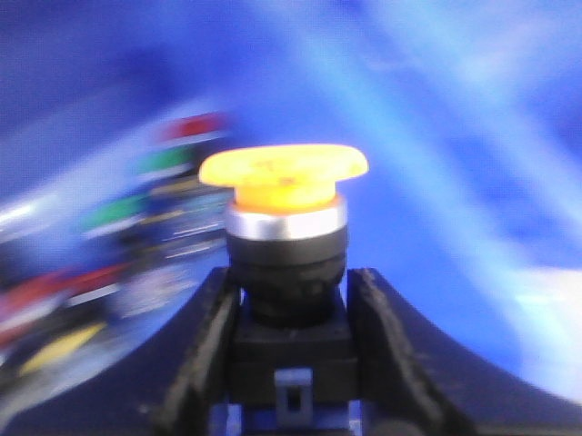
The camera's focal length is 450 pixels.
Query: Which is the far one, the point at <148, 345> or the point at <251, 203>?
Result: point at <251, 203>
Query: Is it the case that the point at <525, 389> is closer to the camera than the point at <148, 15>?
Result: Yes
Query: Which would the camera see as farther away: the point at <353, 74> or the point at <163, 157>?
Result: point at <163, 157>
Query: What's the camera's distance to the point at <406, 93> (millimeters)? Leave out the unit.
Result: 222
